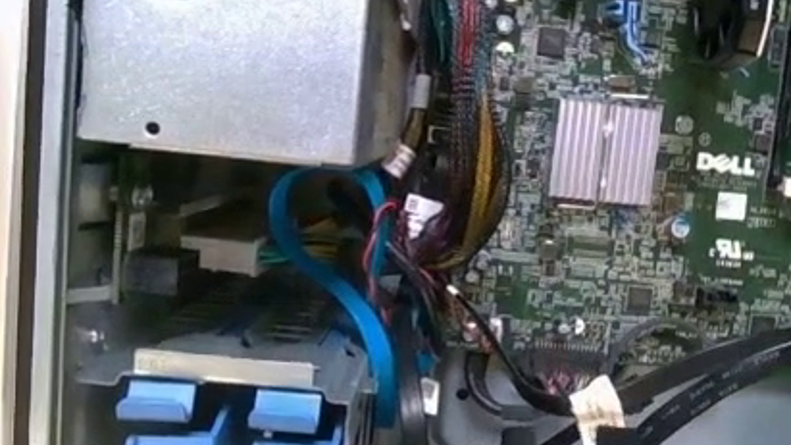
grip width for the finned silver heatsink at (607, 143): 4.2 cm
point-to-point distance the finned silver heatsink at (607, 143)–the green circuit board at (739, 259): 8.0 cm
